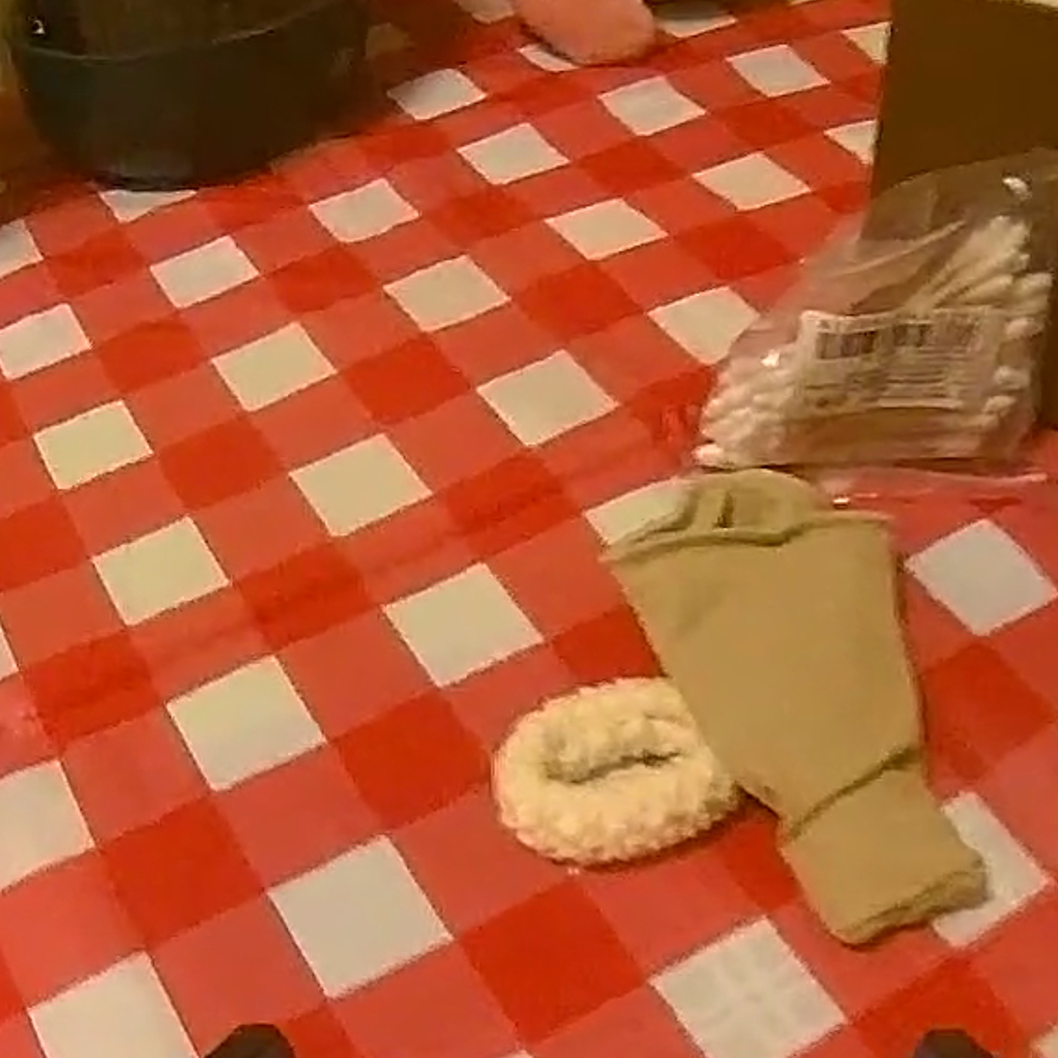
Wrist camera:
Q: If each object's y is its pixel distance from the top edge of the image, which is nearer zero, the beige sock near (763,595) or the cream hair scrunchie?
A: the beige sock
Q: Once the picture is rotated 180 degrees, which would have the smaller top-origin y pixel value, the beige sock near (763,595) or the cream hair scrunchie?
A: the cream hair scrunchie
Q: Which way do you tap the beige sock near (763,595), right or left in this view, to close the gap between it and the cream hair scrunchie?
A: left
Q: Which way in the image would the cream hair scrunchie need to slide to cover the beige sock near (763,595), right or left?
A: right
